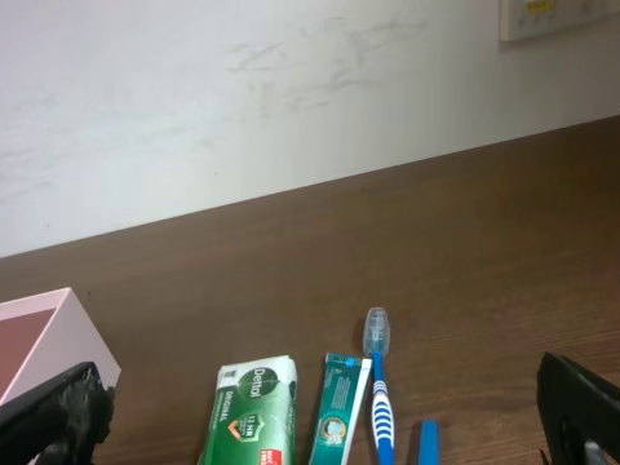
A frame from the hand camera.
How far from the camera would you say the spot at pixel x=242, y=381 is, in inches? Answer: ~11.2 in
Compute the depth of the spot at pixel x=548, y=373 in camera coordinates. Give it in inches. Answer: ~3.3 in
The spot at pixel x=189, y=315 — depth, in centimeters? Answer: ~41.1 cm
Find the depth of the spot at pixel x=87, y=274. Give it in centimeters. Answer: ~52.6 cm
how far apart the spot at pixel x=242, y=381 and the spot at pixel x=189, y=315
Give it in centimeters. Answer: ~14.7 cm
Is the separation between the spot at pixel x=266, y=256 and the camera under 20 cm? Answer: No
